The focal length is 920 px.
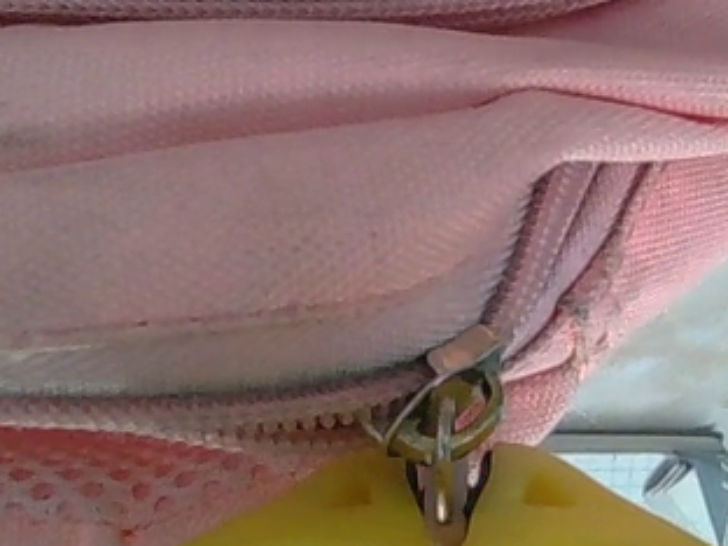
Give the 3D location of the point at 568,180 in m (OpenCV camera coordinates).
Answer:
(0.019, -0.008, 0.083)

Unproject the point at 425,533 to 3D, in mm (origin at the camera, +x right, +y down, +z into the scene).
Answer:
(5, 21, 76)

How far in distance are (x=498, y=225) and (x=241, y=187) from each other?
2.2cm

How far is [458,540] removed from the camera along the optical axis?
75 millimetres

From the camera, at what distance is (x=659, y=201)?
3.47 inches

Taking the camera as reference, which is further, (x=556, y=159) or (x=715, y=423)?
(x=715, y=423)

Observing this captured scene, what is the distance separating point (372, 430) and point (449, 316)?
1.2 cm

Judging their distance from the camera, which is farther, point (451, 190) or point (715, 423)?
point (715, 423)

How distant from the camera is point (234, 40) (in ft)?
0.26

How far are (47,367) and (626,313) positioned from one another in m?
0.05

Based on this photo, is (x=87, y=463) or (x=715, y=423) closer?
(x=87, y=463)

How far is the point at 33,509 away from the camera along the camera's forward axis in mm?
86

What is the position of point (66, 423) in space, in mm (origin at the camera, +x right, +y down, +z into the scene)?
(-25, 13, 82)

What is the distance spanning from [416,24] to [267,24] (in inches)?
0.62

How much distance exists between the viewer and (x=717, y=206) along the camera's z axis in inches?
3.57

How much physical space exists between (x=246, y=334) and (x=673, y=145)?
4.3 cm

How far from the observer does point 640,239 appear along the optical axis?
0.289 ft

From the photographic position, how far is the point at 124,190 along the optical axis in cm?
7.5

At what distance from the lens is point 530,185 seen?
82 millimetres

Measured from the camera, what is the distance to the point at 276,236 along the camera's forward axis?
0.245 feet

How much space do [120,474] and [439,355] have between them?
3.1 centimetres
